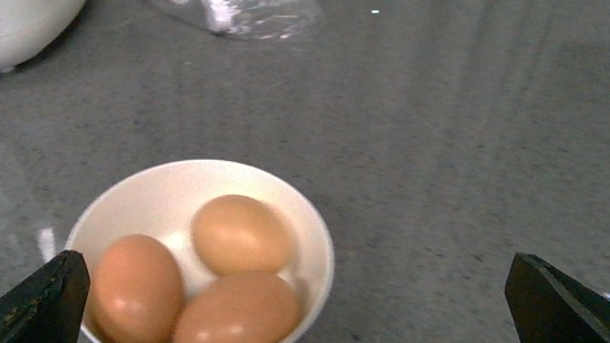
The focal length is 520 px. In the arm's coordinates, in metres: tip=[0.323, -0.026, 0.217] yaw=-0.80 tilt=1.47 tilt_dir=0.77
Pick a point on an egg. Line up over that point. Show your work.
Egg: at (247, 311)
Going straight down, the gripper lands: below the image
Gap right in the image ≈ -0.009 m
Gap up in the image ≈ 0.064 m
Image right, in the arm's axes = (cos(yaw), sin(yaw)) = (cos(-0.80), sin(-0.80)) = (0.697, -0.717)
Image up, in the arm's axes = (-sin(yaw), cos(yaw)) = (0.717, 0.697)
Move = gap right · image right + gap up · image up = -0.009 · (0.697, -0.717) + 0.064 · (0.717, 0.697) = (0.040, 0.051) m
New position = tip + move = (0.323, -0.026) + (0.040, 0.051) = (0.363, 0.025) m
Length of the move = √(0.040² + 0.051²) = 0.065 m
Lined up before the move (within 0.02 m)? 0.065 ≥ 0.02, so no
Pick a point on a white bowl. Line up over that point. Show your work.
White bowl: at (155, 203)
Going straight down, the gripper lands: below the image
Gap right in the image ≈ -0.057 m
Gap up in the image ≈ 0.134 m
Image right, in the arm's axes = (cos(yaw), sin(yaw)) = (cos(-0.80), sin(-0.80)) = (0.697, -0.717)
Image up, in the arm's axes = (-sin(yaw), cos(yaw)) = (0.717, 0.697)
Move = gap right · image right + gap up · image up = -0.057 · (0.697, -0.717) + 0.134 · (0.717, 0.697) = (0.056, 0.134) m
New position = tip + move = (0.323, -0.026) + (0.056, 0.134) = (0.379, 0.108) m
Length of the move = √(0.056² + 0.134²) = 0.145 m
Lined up before the move (within 0.02 m)? 0.145 ≥ 0.02, so no
